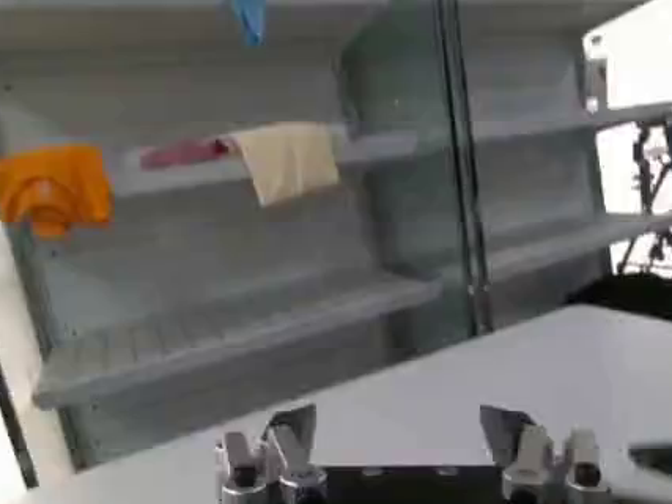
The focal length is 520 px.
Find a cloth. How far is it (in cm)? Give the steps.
Position in the image: (49, 185)
Endpoints: (42, 150), (61, 235)
Span in pixels = √((61 − 42)² + (235 − 150)²) = 87 px
Physical span ≈ 15.0 cm
Depth = focal length × physical span ÷ span in pixels = 520 × 15.0 ÷ 87 = 89.7 cm
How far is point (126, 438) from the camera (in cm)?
135.7
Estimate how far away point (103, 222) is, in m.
0.948
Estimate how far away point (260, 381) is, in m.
1.491
